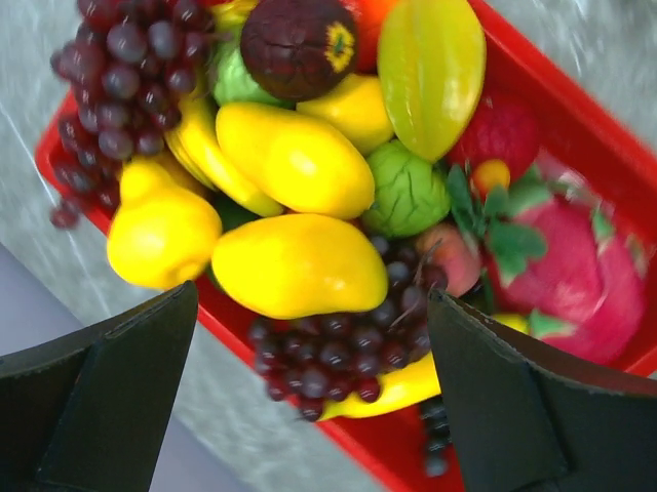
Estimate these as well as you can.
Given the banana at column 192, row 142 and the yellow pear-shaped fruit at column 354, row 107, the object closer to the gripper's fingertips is the yellow pear-shaped fruit.
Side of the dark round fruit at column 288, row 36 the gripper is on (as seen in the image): right
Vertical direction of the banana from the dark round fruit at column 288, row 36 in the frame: down
